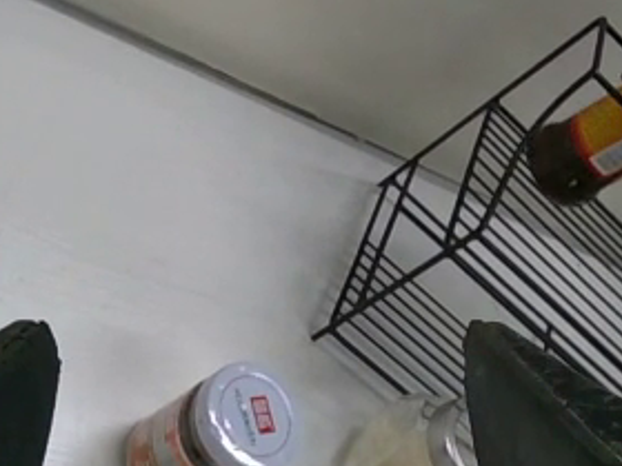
Depth-wise, which is further back, the spot at (x=267, y=387) or the spot at (x=618, y=116)? Answer in a sentence.
Between the spot at (x=267, y=387) and the spot at (x=618, y=116), the more distant from the lens is the spot at (x=618, y=116).
Could you estimate how far the spot at (x=427, y=1) is from the camera? Answer in a sentence.
From the viewpoint of this photo, the spot at (x=427, y=1) is 69.7 centimetres away.
the depth at the spot at (x=356, y=12)? Answer in a sentence.
The spot at (x=356, y=12) lies at roughly 70.0 centimetres from the camera.
Estimate the distance between the camera and the spot at (x=383, y=274). Answer in a sentence.
The z-distance from the camera to the spot at (x=383, y=274) is 72.8 centimetres.
